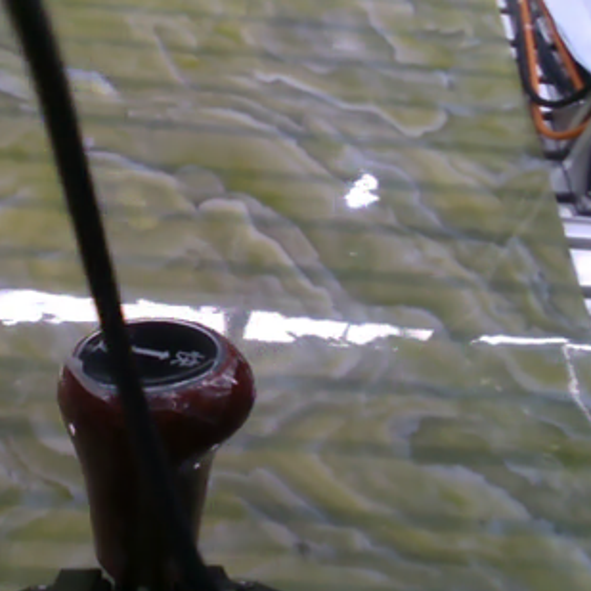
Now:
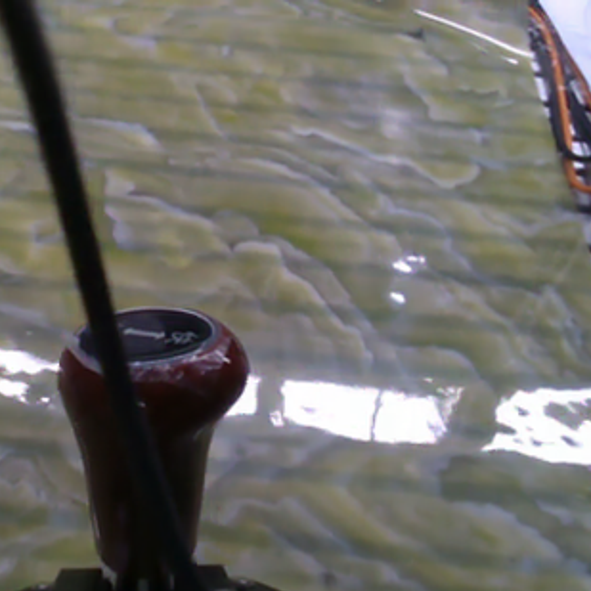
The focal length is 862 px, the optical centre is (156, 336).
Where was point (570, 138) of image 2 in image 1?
[537, 80]
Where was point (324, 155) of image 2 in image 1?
[288, 103]
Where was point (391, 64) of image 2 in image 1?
[354, 1]
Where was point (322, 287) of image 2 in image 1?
[290, 246]
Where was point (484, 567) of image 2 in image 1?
[454, 529]
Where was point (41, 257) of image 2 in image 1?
[0, 222]
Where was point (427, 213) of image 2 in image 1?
[394, 163]
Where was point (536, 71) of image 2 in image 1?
[502, 8]
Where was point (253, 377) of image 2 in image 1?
hidden
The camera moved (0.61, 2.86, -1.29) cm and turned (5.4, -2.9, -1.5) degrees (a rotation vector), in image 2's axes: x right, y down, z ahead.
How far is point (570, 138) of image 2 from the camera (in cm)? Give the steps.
Match in image 1: (537, 80)
Lens distortion: small
Corrected for the turn = (537, 80) rotated by (-5.4, 2.9, 1.5) degrees = (587, 172)
Shift in y = 172 - 138 = 34 px
Pixels from centre = 172 - 336 = -164 px
Depth = (focal length * move down - pixels from centre * move ahead) / shift = (862 * 2.86 - (-164) * (-1.29)) / 34 = (2465.32 - 211.56) / 34 = 2253.76 / 34 = 66.3 cm
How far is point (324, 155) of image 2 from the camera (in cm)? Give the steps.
Match in image 1: (288, 103)
Lens distortion: small
Corrected for the turn = (288, 103) rotated by (-5.4, 2.9, 1.5) degrees = (335, 191)
Shift in y = 191 - 155 = 36 px
Pixels from centre = 191 - 336 = -145 px
Depth = (focal length * move down - pixels from centre * move ahead) / shift = (862 * 2.86 - (-145) * (-1.29)) / 36 = (2465.32 - 187.05) / 36 = 2278.27 / 36 = 63.3 cm
